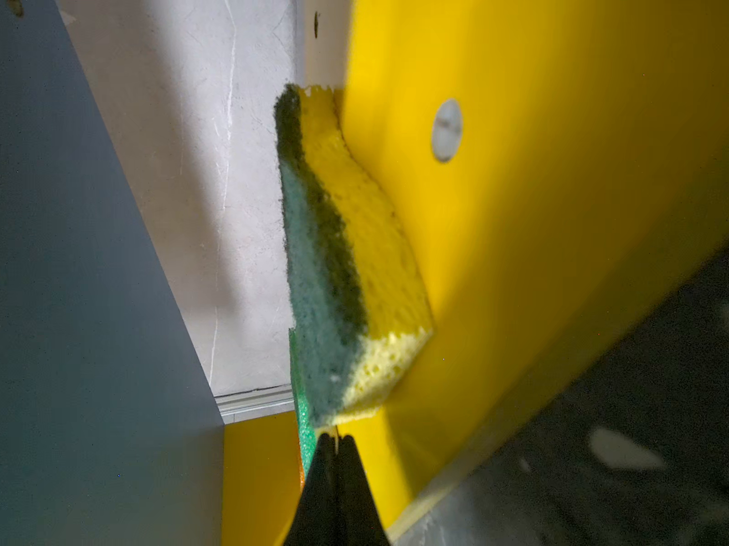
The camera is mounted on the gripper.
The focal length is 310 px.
<question>Can you tell how far the spot at pixel column 194, row 68 is from the camera?</question>
<answer>29.6 cm</answer>
<question>Please estimate how far the spot at pixel column 175, row 56 lies from the spot at pixel column 391, row 103.</question>
<answer>32.8 cm</answer>
<question>What distance separates the spot at pixel column 291, row 511 from the camera?</question>
<answer>38.3 cm</answer>
